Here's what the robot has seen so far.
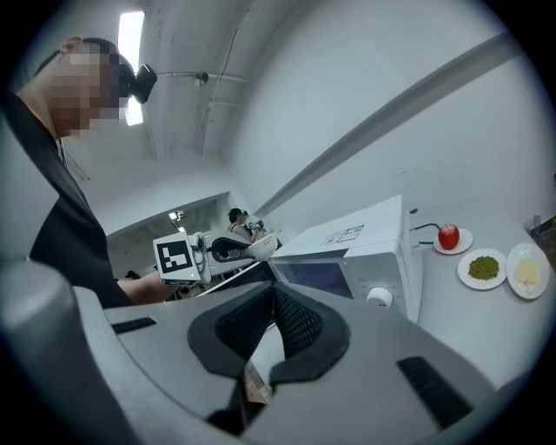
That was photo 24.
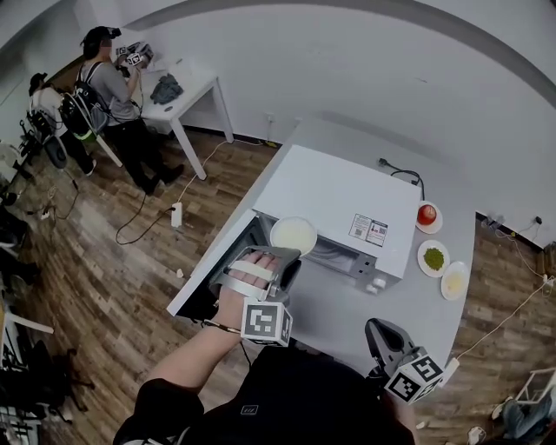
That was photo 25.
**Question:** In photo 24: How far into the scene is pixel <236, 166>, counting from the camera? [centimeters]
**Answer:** 236.5 cm

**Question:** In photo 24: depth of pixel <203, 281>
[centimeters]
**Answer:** 21.3 cm

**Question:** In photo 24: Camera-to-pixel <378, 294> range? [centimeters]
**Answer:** 14.8 cm

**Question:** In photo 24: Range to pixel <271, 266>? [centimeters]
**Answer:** 48.0 cm

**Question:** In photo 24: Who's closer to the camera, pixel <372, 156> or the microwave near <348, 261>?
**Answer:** the microwave near <348, 261>

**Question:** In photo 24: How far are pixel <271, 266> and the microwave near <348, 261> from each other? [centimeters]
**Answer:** 33.9 cm

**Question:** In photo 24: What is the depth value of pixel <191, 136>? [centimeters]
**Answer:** 204.9 cm

